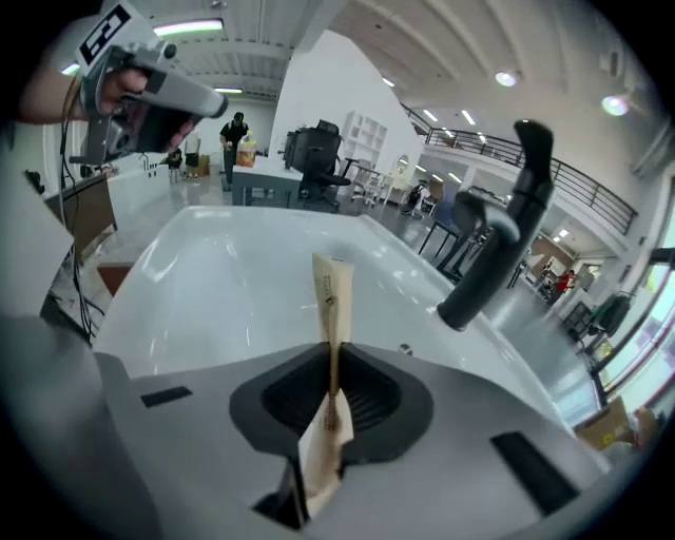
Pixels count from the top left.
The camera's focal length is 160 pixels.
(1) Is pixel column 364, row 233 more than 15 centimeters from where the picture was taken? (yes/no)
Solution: yes
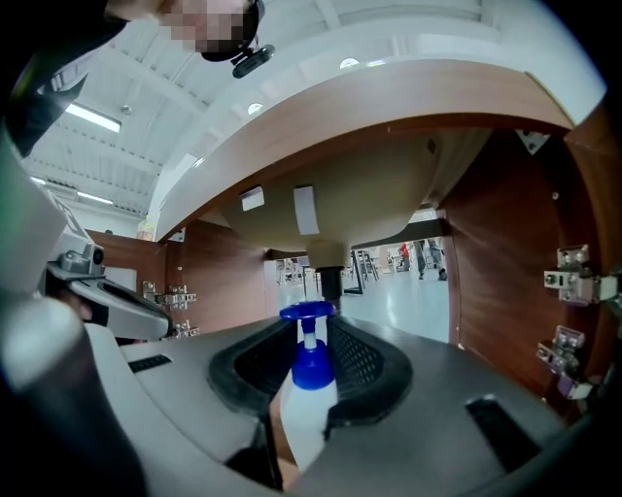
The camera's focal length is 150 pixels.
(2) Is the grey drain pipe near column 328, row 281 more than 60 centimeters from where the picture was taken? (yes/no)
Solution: no
